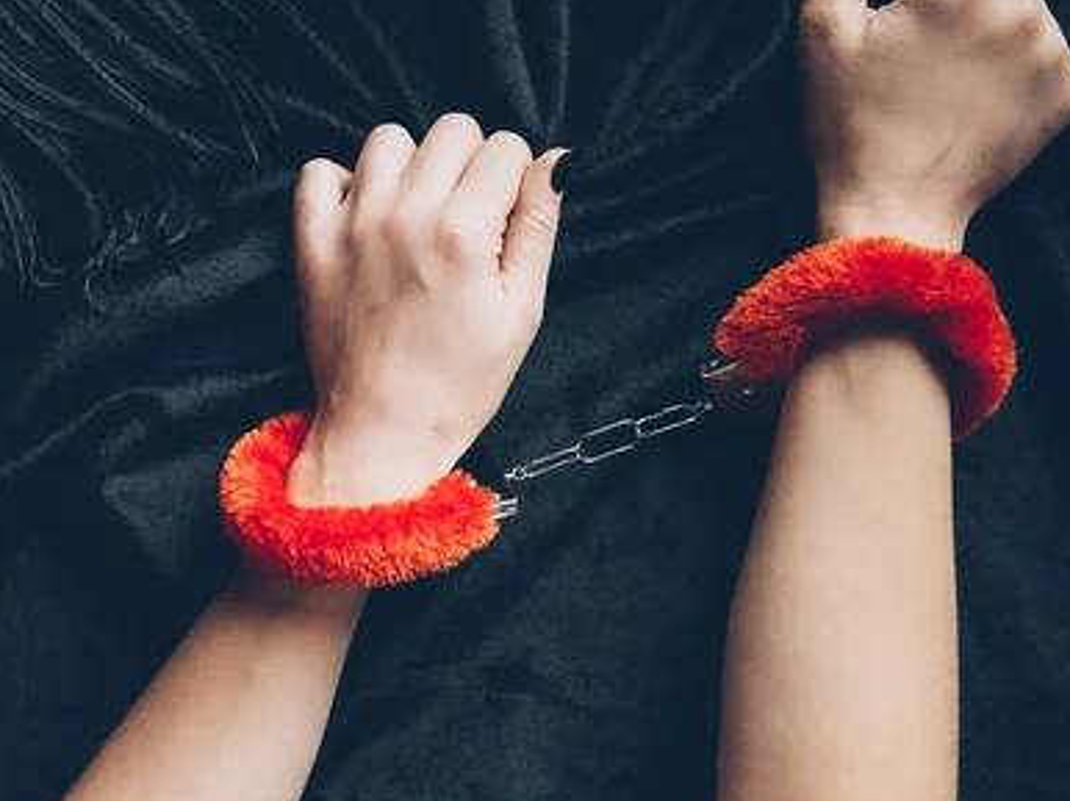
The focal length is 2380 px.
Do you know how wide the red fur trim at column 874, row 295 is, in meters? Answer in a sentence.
The real width of the red fur trim at column 874, row 295 is roughly 0.084 meters.
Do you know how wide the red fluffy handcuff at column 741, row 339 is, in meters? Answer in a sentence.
The real width of the red fluffy handcuff at column 741, row 339 is roughly 0.089 meters.
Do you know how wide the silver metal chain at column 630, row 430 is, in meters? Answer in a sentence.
The real width of the silver metal chain at column 630, row 430 is roughly 0.009 meters.
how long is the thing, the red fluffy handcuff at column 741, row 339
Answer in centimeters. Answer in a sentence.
Based on the photo, the length of the red fluffy handcuff at column 741, row 339 is estimated at 24.2 centimeters.
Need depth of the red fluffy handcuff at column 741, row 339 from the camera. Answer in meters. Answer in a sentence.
Seen from the camera, the red fluffy handcuff at column 741, row 339 lies at a depth of 0.745 meters.
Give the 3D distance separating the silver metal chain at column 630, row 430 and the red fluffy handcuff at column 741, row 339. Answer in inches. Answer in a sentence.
The distance of the silver metal chain at column 630, row 430 from the red fluffy handcuff at column 741, row 339 is about 2.3 inches.
